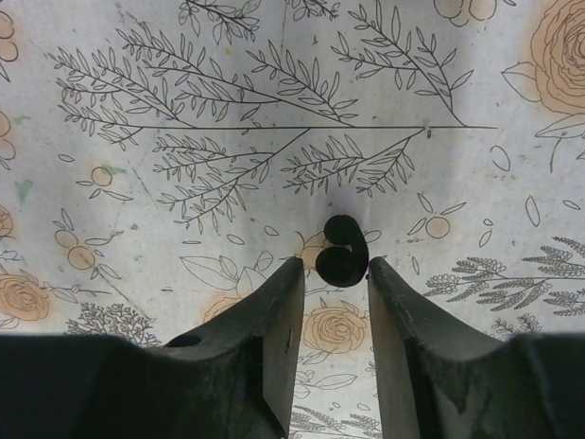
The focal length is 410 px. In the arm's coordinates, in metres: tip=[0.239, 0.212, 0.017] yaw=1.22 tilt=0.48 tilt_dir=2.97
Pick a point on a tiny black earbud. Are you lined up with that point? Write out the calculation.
Tiny black earbud: at (340, 264)
Going straight down, the gripper lands at: (337, 254)
Offset right in the picture ~ 0.001 m
Offset up in the picture ~ -0.004 m
Picture right, in the arm's axes = (cos(yaw), sin(yaw)) = (cos(1.22), sin(1.22)) = (0.344, 0.939)
Picture up, in the arm's axes = (-sin(yaw), cos(yaw)) = (-0.939, 0.344)
Move = offset right * picture right + offset up * picture up = 0.001 * (0.344, 0.939) + (-0.004) * (-0.939, 0.344) = (0.004, 0.000) m
Target = tip + move = (0.239, 0.212) + (0.004, 0.000) = (0.243, 0.212) m
Distance to move = sqrt(0.004**2 + 0.000**2) = 0.004 m
Lined up (within 0.02 m)? 0.004 < 0.02, so yes
